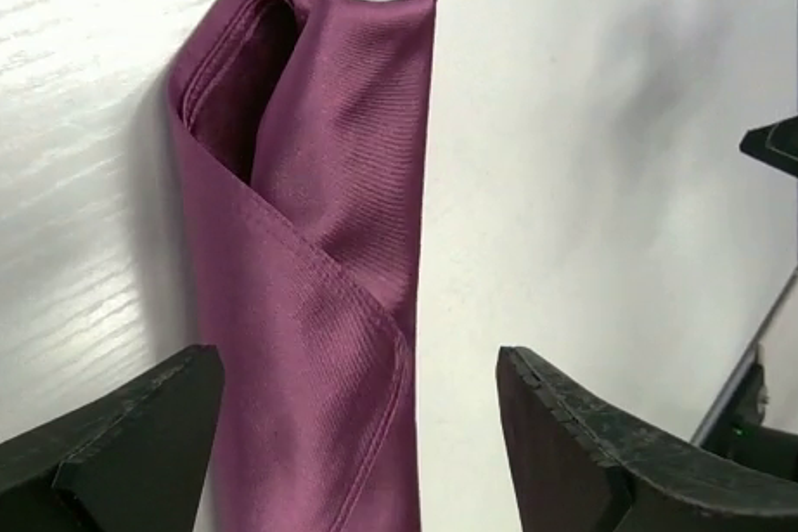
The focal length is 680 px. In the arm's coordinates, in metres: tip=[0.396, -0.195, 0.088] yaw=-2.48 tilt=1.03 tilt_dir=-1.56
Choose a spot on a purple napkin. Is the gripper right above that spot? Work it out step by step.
Purple napkin: at (302, 80)
Going straight down, the gripper lands at: (210, 319)
Offset right in the image ~ 0.026 m
Offset up in the image ~ 0.067 m
Image right, in the arm's axes = (cos(yaw), sin(yaw)) = (cos(-2.48), sin(-2.48)) = (-0.789, -0.614)
Image up, in the arm's axes = (-sin(yaw), cos(yaw)) = (0.614, -0.789)
Move = offset right * image right + offset up * image up = 0.026 * (-0.789, -0.614) + 0.067 * (0.614, -0.789) = (0.021, -0.069) m
Goal = tip + move = (0.396, -0.195) + (0.021, -0.069) = (0.417, -0.264) m
Length of the move = sqrt(0.021**2 + (-0.069)**2) = 0.072 m
Lined up (within 0.02 m)? 0.072 >= 0.02, so no
